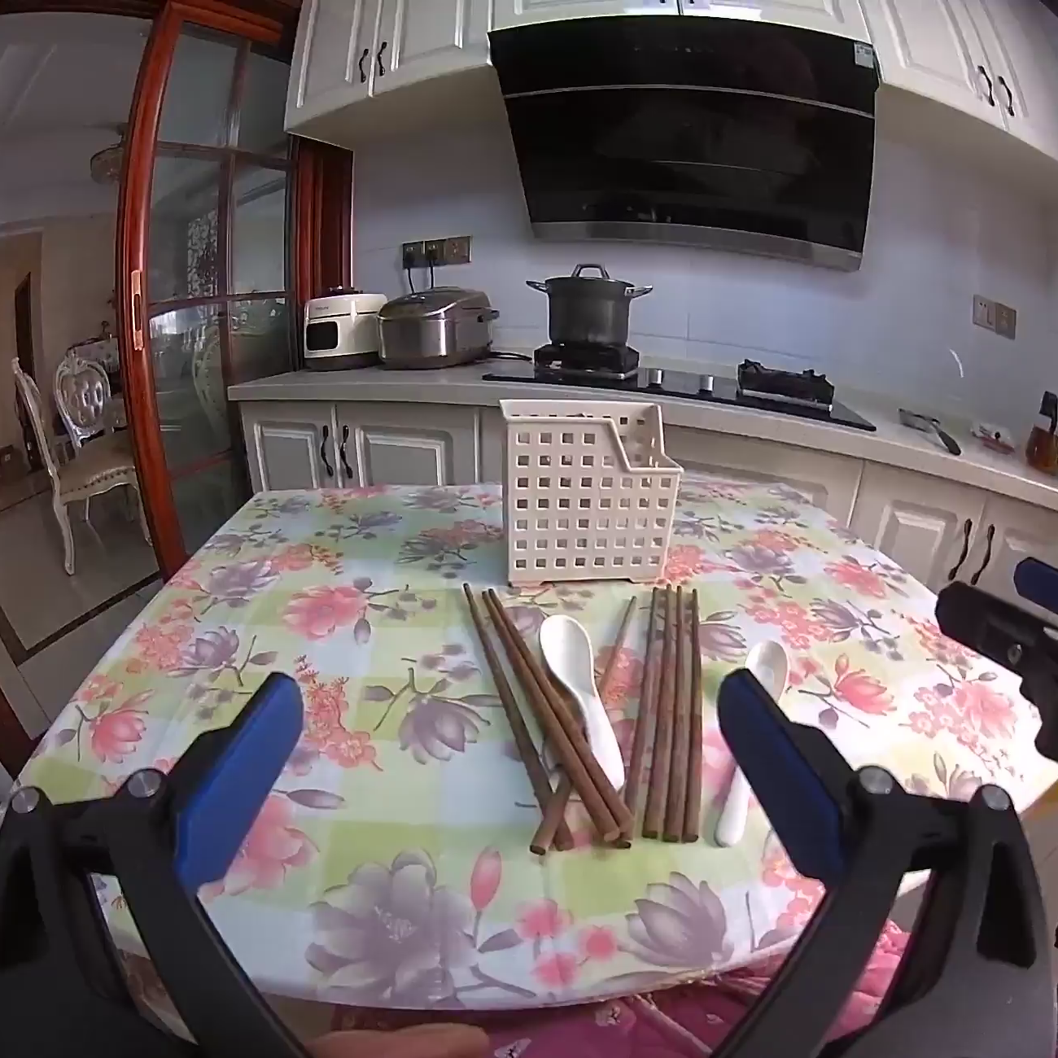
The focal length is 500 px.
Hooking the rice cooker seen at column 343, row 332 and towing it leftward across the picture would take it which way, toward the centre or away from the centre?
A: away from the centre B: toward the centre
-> A
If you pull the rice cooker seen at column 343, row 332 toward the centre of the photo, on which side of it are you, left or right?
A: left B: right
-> B
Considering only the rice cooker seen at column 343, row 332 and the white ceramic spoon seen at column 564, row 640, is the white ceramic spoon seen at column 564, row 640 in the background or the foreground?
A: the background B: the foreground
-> B
